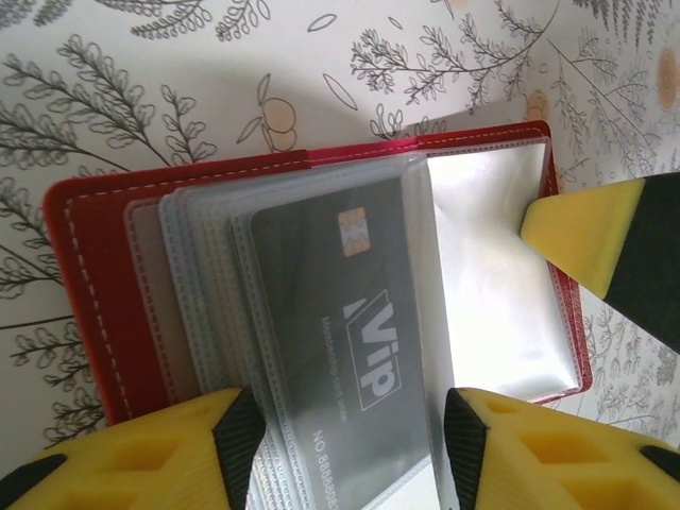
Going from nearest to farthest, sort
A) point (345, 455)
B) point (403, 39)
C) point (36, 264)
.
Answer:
point (36, 264) < point (345, 455) < point (403, 39)

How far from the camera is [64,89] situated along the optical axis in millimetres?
78

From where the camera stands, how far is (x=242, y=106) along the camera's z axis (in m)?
0.100

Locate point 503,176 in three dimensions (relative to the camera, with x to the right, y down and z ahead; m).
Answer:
(0.053, -0.026, 0.137)

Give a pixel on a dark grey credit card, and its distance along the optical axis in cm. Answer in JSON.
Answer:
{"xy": [340, 308], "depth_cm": 9.4}

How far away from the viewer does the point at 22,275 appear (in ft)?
0.251

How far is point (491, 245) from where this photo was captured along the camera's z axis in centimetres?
14.0

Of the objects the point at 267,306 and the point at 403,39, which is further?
the point at 403,39

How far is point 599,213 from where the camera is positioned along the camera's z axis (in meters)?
0.121

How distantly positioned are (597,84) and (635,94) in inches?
2.13

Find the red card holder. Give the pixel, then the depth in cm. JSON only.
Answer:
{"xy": [101, 288], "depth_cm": 7.9}

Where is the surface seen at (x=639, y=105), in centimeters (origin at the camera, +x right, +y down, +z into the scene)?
(18.2, -9.3, 25.3)

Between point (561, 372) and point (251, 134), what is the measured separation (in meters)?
0.145

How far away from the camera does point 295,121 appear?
4.29 inches

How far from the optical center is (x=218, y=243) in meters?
0.080

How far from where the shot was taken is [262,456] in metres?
0.091

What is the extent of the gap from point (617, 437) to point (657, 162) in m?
0.287

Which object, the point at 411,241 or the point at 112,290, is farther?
the point at 411,241

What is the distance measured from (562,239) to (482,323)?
0.123 ft
